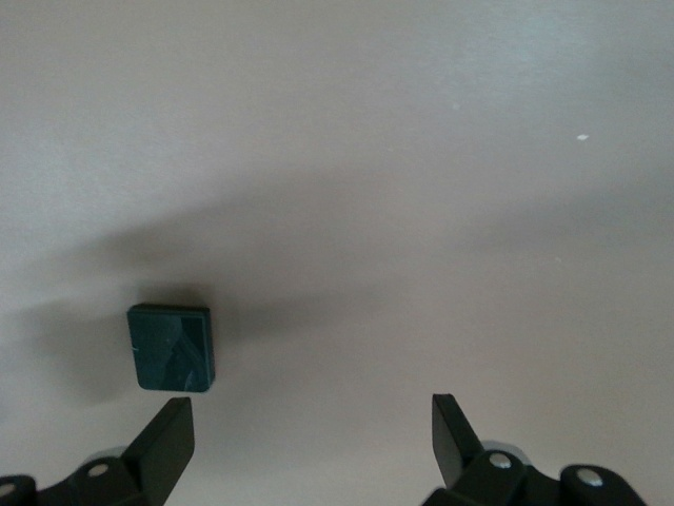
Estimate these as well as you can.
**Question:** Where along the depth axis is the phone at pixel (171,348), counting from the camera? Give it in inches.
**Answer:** 14.7

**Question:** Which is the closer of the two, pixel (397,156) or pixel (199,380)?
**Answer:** pixel (397,156)

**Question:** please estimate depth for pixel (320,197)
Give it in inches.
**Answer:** 13.3

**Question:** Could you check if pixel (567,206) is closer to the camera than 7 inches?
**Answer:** No.

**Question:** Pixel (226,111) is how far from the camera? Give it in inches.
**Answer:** 12.7

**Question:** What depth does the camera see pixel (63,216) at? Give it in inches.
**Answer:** 14.1

